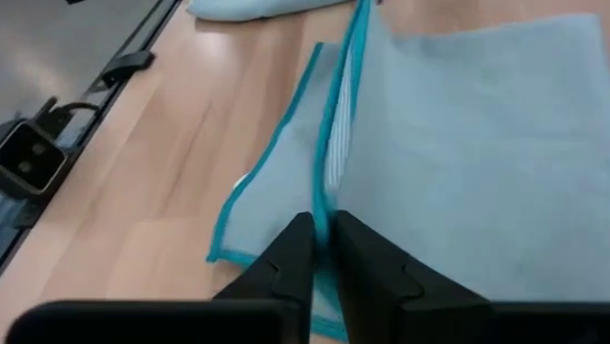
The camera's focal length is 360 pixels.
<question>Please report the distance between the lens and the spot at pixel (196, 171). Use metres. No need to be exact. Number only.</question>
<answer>0.24</answer>
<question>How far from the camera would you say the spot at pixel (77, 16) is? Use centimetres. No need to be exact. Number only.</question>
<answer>296</answer>
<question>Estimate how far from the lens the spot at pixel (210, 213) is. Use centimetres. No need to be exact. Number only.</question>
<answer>22</answer>
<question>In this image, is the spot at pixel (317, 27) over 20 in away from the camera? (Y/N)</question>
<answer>N.</answer>
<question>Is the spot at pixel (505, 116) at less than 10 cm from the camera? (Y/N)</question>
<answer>N.</answer>
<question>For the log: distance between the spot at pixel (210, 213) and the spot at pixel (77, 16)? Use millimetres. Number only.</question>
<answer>3617</answer>
